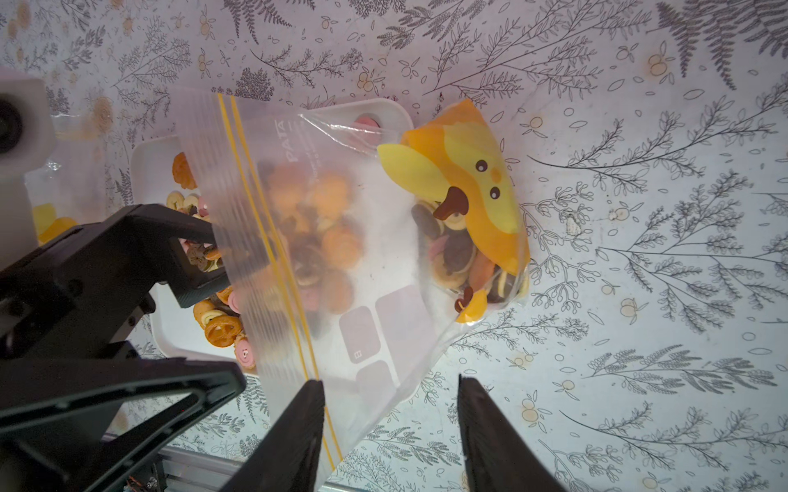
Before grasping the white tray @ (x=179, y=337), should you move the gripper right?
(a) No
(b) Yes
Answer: (a) No
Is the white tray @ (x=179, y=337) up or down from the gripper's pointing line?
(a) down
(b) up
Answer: (a) down
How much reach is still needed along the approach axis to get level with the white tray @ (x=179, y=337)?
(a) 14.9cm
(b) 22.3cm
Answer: (b) 22.3cm
